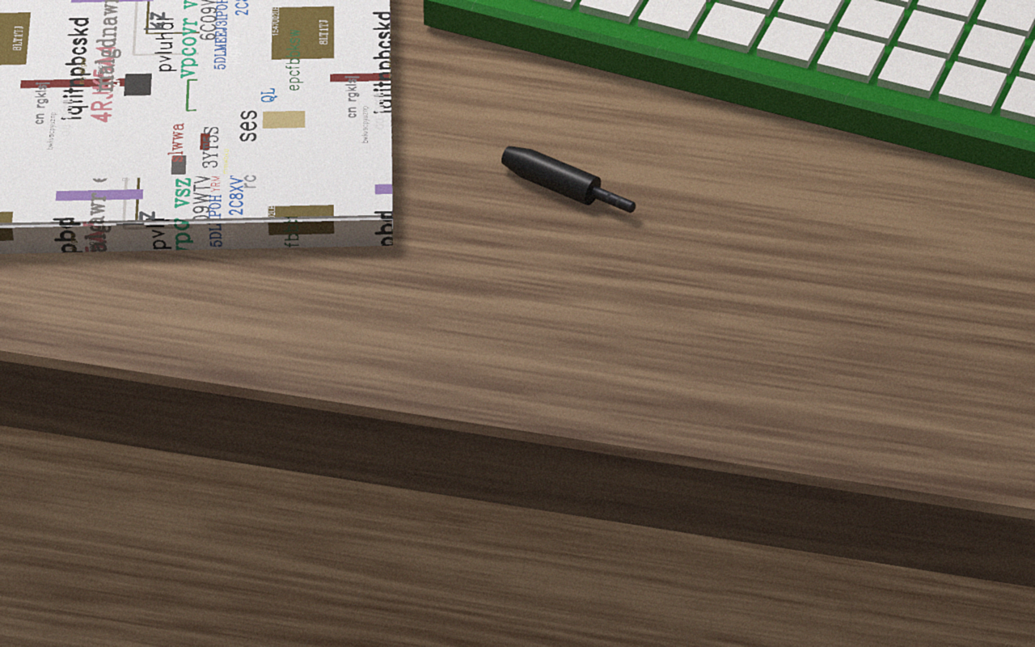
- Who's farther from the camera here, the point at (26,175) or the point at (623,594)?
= point at (623,594)
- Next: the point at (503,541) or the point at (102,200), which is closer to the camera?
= point at (102,200)
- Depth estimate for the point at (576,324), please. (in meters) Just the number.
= 1.17
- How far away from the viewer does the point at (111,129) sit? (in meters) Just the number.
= 1.22
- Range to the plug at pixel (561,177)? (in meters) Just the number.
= 1.21
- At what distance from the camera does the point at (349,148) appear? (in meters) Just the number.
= 1.21
